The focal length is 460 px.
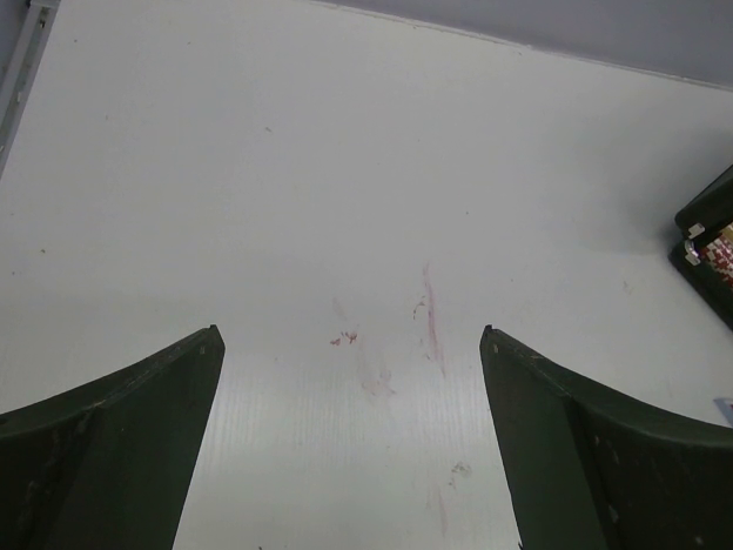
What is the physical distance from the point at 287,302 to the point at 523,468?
326mm

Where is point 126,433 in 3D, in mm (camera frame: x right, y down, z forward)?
(-49, 32, 92)

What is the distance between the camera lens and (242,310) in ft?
1.326

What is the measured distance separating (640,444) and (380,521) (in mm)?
349

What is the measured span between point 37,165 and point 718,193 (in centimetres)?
66.5

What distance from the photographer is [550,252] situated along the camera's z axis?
504 mm

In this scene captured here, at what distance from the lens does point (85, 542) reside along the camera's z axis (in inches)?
3.12

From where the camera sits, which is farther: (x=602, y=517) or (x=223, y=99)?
(x=223, y=99)

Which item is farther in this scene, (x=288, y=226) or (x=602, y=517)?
(x=288, y=226)

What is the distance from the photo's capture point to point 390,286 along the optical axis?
445 mm

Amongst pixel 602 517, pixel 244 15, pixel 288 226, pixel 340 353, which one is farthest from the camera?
pixel 244 15

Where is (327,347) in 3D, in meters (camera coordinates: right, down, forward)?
(-0.035, 0.064, 0.409)

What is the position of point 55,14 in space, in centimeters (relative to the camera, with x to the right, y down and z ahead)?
(-32.4, -27.1, 48.2)

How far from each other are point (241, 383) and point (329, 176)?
22.4 centimetres

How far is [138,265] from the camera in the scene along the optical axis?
0.399 meters

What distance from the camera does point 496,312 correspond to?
460 millimetres

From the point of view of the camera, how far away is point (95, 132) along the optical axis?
1.439 ft

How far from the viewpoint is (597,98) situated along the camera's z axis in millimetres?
622

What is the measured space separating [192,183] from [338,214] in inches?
5.63

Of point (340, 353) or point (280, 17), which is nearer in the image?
point (340, 353)

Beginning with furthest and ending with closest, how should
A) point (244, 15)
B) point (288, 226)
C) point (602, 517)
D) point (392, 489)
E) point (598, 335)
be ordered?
point (244, 15) → point (598, 335) → point (288, 226) → point (392, 489) → point (602, 517)

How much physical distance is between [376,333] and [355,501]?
0.142 meters

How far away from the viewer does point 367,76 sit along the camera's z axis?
0.543 metres
